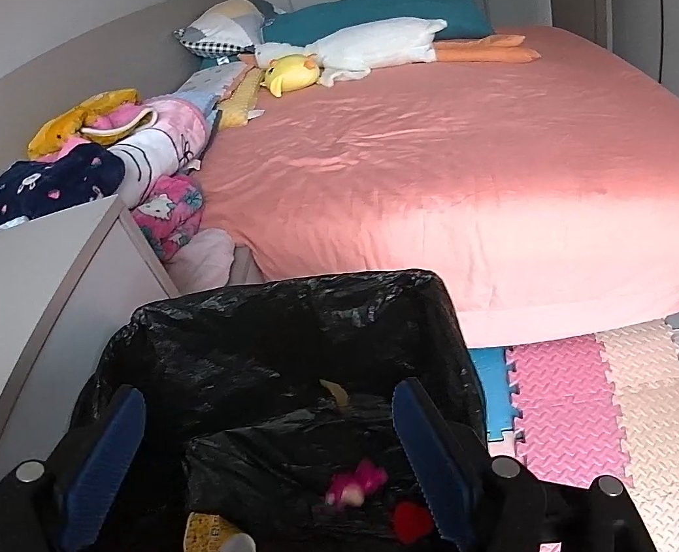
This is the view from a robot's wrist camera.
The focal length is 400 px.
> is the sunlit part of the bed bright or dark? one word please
bright
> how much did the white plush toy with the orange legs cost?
the photo doesn't show a price, so i can't tell.
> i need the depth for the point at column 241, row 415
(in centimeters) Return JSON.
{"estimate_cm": 45.1}
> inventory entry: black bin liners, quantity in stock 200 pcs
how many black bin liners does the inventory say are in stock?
200 pcs
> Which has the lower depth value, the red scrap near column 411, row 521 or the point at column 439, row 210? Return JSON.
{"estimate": "red scrap near column 411, row 521"}
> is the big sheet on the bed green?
no, the sheet is a pinkish coral color.
